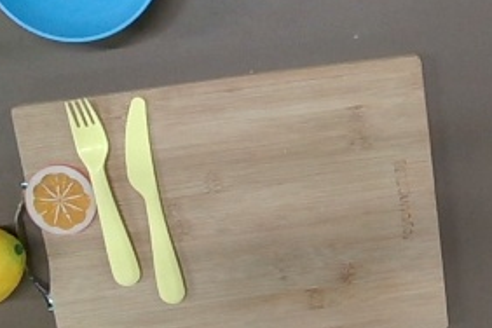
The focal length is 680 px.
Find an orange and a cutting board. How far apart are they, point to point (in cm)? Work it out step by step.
Orange: pixel (58, 192), depth ~ 54.5 cm
Cutting board: pixel (297, 189), depth ~ 55.5 cm
Gap across the image ~ 19.3 cm
Depth gap = 55.5 - 54.5 = 1.0 cm
Total distance = sqrt(gap across the image**2 + depth gap**2) = sqrt(19.3**2 + 1.0**2) = 19.3 cm
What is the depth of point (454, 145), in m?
0.568
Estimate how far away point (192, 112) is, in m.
0.541
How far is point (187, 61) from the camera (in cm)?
54.7
